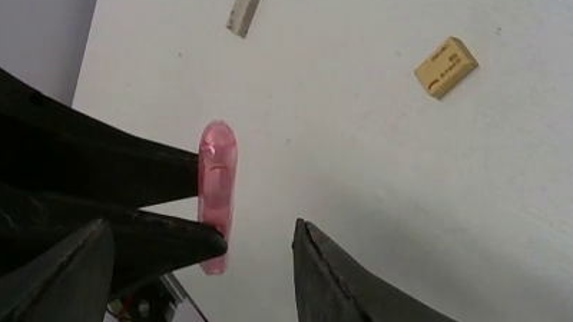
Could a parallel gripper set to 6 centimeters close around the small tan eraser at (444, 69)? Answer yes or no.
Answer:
Yes
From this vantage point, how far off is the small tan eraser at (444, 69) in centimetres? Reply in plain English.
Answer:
Maybe 34.3 centimeters.
